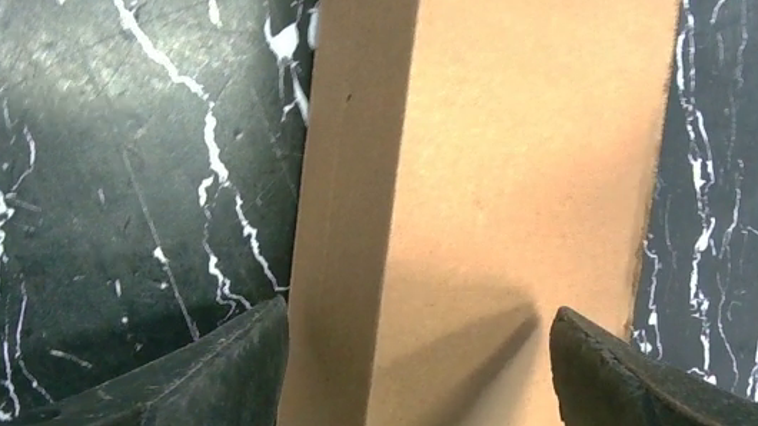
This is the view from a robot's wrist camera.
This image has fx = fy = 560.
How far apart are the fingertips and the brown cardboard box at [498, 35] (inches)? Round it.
about 3 inches

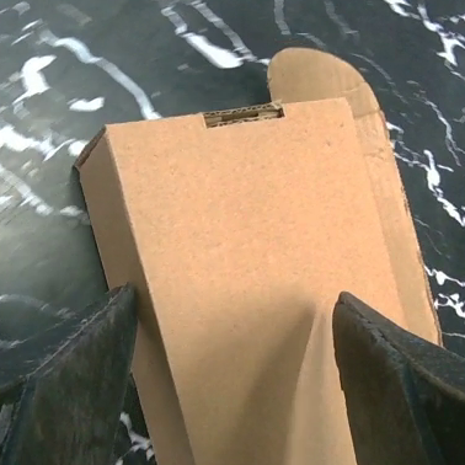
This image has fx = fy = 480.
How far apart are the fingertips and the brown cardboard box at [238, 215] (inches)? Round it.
about 1 inch

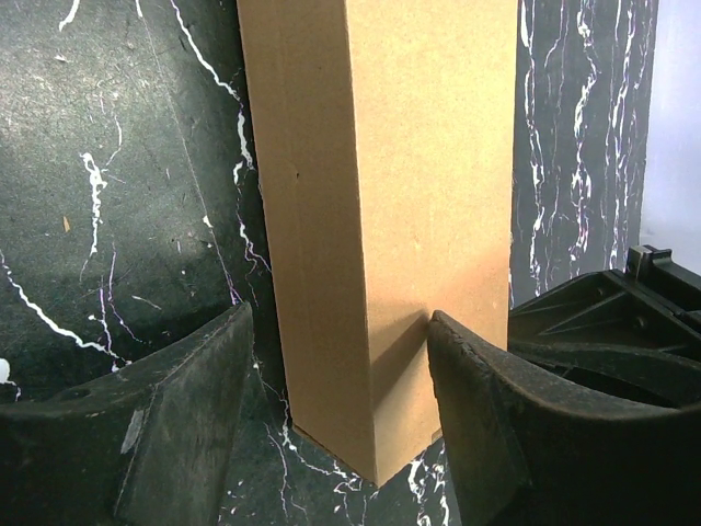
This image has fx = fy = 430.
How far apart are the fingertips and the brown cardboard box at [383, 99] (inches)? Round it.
about 3 inches

